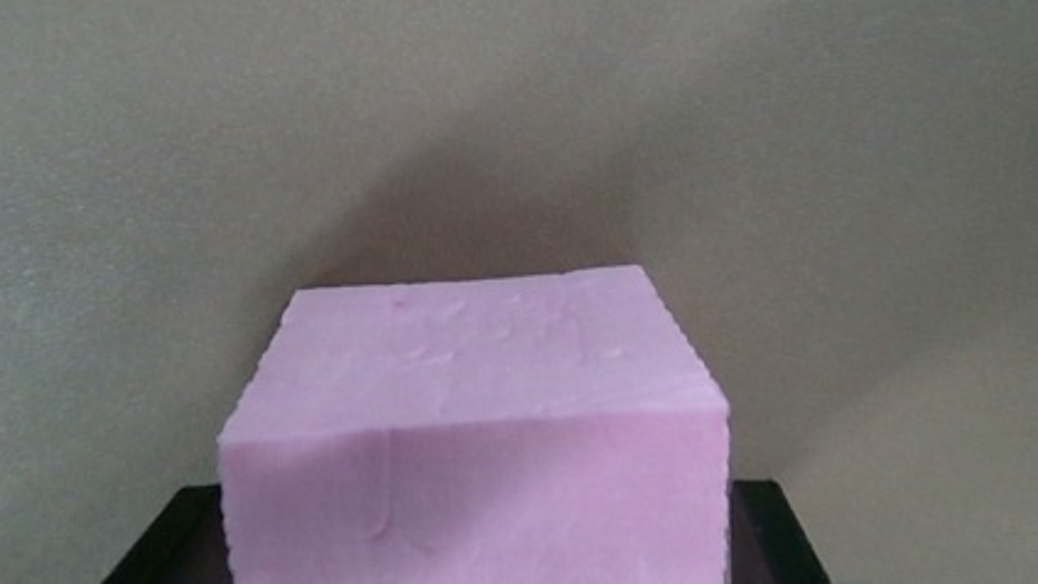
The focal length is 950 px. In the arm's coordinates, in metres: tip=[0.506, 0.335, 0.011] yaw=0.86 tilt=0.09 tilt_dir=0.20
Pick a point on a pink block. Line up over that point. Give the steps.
Pink block: pixel (477, 528)
Spot straight below the gripper: (481, 506)
Error right in the image ≈ 0.000 m
Error up in the image ≈ 0.023 m (measured in the arm's xy plane; from this camera angle, the point appears below the landing spot)
Image right, in the arm's axes = (cos(yaw), sin(yaw)) = (cos(0.86), sin(0.86)) = (0.652, 0.758)
Image up, in the arm's axes = (-sin(yaw), cos(yaw)) = (-0.758, 0.652)
Move = error right * image right + error up * image up = 0.000 * (0.652, 0.758) + 0.023 * (-0.758, 0.652) = (-0.017, 0.015) m
New position = tip + move = (0.506, 0.335) + (-0.017, 0.015) = (0.489, 0.350) m
Length of the move = sqrt((-0.017)^2 + 0.015^2) = 0.023 m
Lined up already (within 0.02 m)? 0.023 >= 0.02, so no
